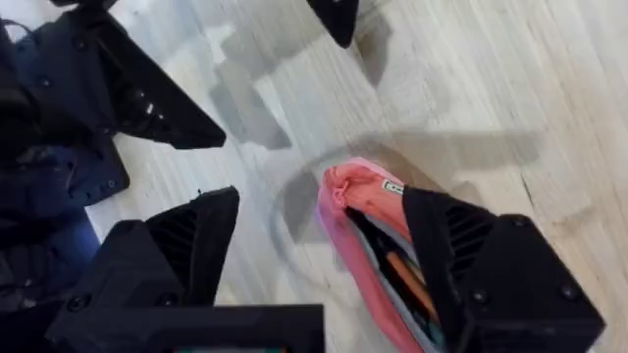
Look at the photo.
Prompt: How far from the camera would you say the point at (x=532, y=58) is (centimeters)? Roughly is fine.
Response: 32 centimeters

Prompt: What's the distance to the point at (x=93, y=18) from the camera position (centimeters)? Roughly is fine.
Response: 18 centimeters

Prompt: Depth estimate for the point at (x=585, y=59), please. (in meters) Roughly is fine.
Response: 0.31 meters

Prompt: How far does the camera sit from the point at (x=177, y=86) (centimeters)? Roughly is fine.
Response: 22 centimeters

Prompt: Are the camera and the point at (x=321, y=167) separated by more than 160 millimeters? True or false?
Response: True

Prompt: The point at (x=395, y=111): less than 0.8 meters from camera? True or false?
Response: True

